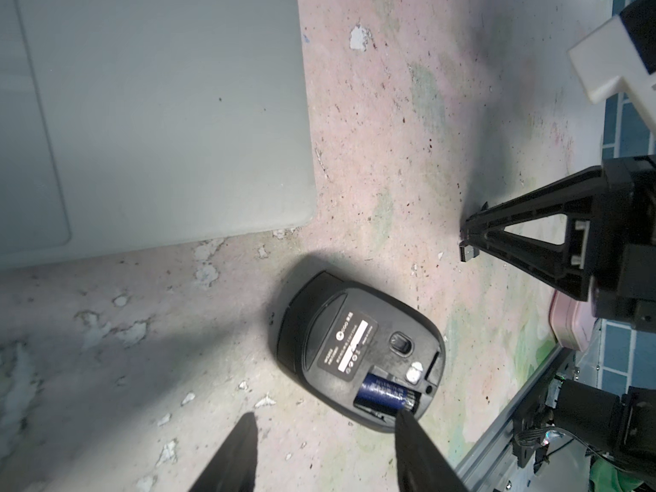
Q1. how much to nudge the hand left or right for the blue battery at (382, 394)
(A) right 2.6 centimetres
(B) left 2.6 centimetres
A1. A

Q2. How much distance separates the camera from the blue battery at (382, 394)?
(A) 56.6 centimetres
(B) 27.2 centimetres
(C) 13.1 centimetres
A2. C

